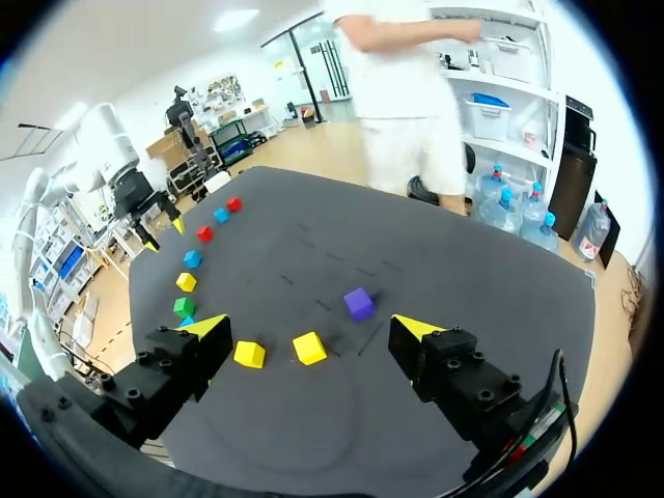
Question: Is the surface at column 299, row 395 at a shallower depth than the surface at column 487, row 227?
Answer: Yes

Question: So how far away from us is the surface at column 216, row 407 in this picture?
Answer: Around 8.8 inches

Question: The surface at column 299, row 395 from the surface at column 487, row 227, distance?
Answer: Around 16.5 inches

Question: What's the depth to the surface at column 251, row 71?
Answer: Around 143.6 inches

